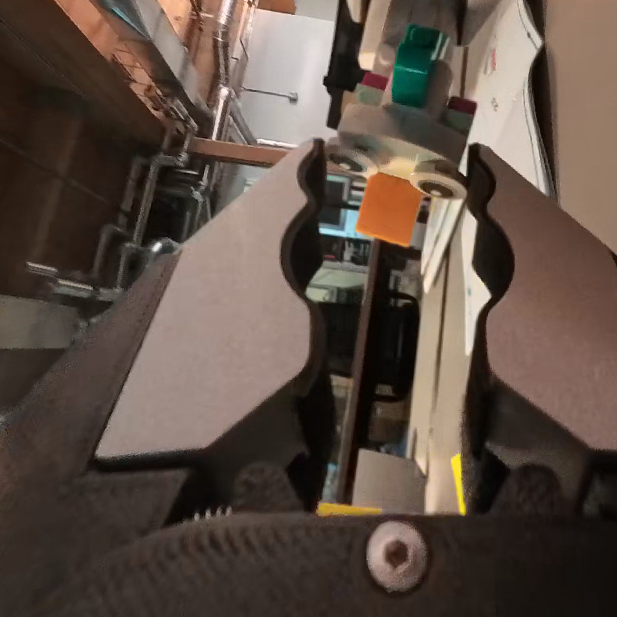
What is the distance between the camera and the spot at [280, 250], in millimetres? Format: JSON -> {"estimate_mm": 97}
What is the distance between the camera and the spot at [82, 379], in millimetres? Format: JSON -> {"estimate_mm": 82}
What is the distance between the camera and the spot at [591, 252], in millimetres? Format: JSON -> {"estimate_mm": 87}
What is the distance between the camera and the spot at [433, 127], in millimetres? Format: JSON -> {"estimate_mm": 117}
What is the distance between the camera and the spot at [336, 93], in millimetres? Format: JSON -> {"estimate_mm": 2540}
What is the distance between the camera and the spot at [273, 190], in millimetres? Format: JSON -> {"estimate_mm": 111}
